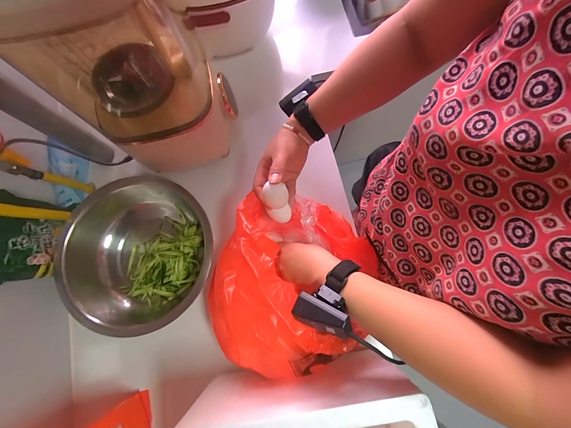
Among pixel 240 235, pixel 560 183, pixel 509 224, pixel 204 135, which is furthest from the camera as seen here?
pixel 204 135

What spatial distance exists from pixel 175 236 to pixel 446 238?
49.3 cm

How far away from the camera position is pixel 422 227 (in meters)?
0.317

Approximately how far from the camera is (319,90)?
16.94 inches

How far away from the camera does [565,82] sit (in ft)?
0.561

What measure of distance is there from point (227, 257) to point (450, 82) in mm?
392

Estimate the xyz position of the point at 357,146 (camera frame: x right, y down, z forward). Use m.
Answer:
(0.272, -0.259, 1.005)

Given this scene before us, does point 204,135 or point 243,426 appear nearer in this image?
point 243,426

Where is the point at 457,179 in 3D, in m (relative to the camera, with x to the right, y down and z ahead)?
(0.168, -0.034, 0.259)

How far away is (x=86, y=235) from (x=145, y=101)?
0.966 ft

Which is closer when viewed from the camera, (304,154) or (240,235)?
(240,235)

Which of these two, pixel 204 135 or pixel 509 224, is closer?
pixel 509 224

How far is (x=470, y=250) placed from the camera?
0.257 m

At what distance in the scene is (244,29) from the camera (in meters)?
0.583

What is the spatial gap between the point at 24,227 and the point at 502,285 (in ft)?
2.180

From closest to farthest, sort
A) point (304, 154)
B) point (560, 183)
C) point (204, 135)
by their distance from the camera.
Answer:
point (560, 183) → point (304, 154) → point (204, 135)

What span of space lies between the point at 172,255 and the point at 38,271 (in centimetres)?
22.1

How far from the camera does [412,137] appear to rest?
0.287 meters

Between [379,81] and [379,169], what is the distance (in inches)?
5.88

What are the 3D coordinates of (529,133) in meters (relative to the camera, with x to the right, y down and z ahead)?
(0.172, -0.057, 0.186)

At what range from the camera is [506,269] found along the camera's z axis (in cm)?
21.4

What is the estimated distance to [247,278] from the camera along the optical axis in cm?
38.4

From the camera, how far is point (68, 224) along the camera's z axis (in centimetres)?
52.2
